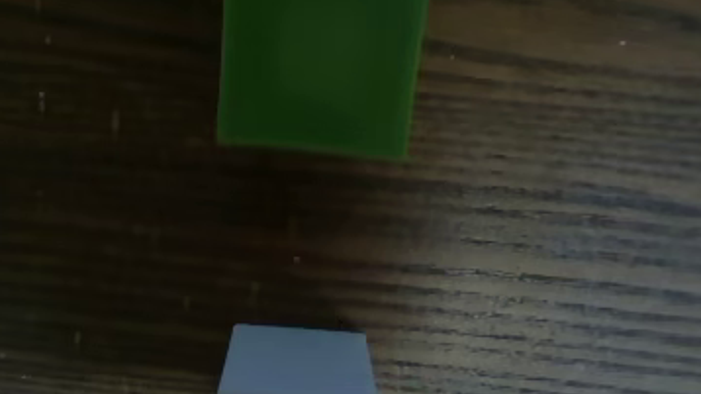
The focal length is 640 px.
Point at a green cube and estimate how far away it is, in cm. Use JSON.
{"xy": [327, 0], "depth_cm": 7.9}
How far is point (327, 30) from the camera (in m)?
0.081
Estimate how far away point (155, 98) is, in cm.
11.0
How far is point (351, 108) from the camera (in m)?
0.084
